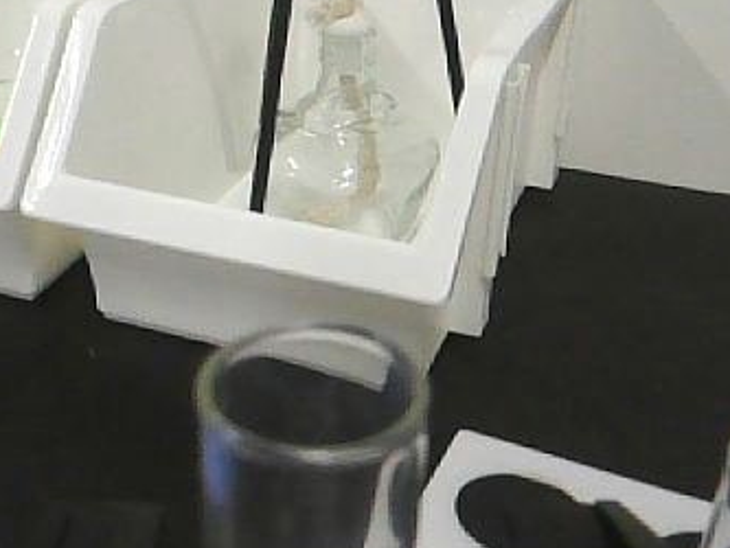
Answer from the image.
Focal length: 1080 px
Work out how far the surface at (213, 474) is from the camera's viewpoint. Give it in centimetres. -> 10.1 centimetres
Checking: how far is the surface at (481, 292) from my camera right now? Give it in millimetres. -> 396 millimetres
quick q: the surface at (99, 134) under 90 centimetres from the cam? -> yep
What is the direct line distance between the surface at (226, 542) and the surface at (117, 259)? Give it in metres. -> 0.297 metres
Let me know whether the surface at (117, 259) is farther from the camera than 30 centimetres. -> yep
